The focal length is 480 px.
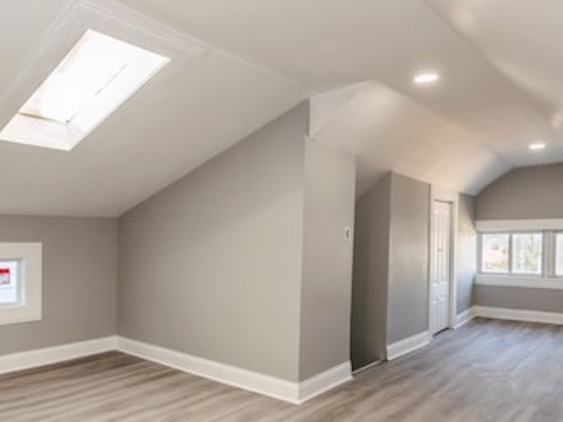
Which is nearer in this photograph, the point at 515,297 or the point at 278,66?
the point at 278,66

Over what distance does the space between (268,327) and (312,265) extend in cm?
65

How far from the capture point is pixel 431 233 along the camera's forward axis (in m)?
6.39

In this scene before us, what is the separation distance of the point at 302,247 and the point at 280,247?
20cm

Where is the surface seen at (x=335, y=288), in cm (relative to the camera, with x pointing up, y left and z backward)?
(-72, -48, -432)

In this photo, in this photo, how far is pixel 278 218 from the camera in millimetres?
4016

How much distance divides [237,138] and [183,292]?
5.25ft

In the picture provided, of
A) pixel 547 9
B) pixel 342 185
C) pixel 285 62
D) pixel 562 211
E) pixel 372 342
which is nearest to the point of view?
pixel 547 9

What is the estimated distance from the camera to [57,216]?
4.73 m

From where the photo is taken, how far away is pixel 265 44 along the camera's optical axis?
2932 millimetres

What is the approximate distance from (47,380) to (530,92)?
4586mm

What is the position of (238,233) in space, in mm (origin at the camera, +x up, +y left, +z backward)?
(-217, 395, -4261)

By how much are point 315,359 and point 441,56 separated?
8.26ft

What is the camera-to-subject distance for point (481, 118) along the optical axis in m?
4.74

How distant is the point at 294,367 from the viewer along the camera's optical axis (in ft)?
12.5

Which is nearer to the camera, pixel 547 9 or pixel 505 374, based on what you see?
pixel 547 9

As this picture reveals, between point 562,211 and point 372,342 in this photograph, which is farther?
point 562,211

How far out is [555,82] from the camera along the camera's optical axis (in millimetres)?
2876

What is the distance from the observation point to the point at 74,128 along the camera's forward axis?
3551mm

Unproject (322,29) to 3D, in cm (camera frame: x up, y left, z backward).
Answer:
(98, -21, -271)

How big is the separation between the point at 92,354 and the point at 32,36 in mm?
3622

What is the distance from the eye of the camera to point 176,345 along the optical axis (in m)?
4.65

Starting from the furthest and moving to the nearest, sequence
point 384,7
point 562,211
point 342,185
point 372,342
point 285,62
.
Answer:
point 562,211 → point 372,342 → point 342,185 → point 285,62 → point 384,7
